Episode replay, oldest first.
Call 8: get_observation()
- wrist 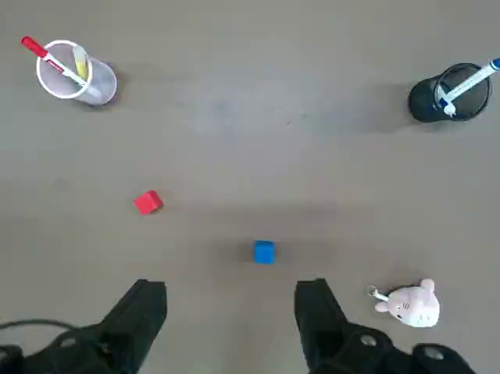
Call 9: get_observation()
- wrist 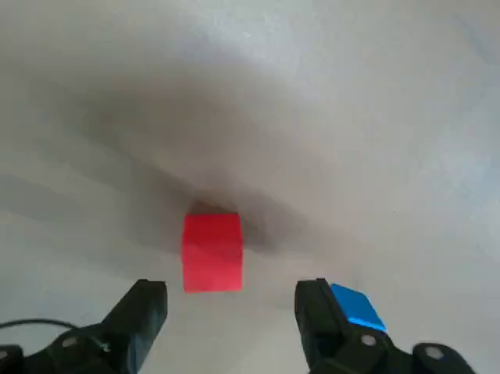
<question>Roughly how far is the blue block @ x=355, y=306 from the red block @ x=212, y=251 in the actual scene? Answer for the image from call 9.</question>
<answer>12.9 cm.</answer>
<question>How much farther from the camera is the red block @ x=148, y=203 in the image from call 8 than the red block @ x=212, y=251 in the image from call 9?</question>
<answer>40.2 cm.</answer>
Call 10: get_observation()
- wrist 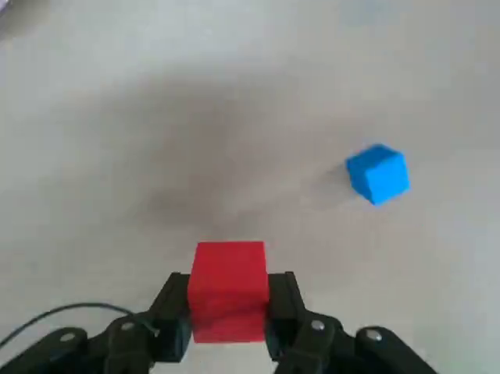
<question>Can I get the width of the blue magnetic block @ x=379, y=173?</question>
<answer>5.3 cm.</answer>
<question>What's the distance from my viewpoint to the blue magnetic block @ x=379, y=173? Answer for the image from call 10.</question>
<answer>24.5 cm.</answer>
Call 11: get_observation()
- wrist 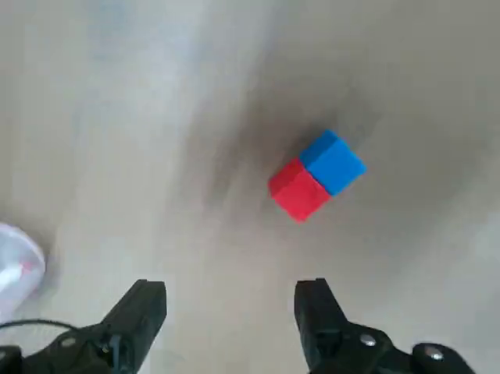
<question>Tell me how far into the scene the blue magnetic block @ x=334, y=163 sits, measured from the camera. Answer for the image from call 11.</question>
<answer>23.0 cm.</answer>
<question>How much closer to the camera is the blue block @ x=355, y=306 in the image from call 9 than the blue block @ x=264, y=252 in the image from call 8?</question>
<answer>35.2 cm.</answer>
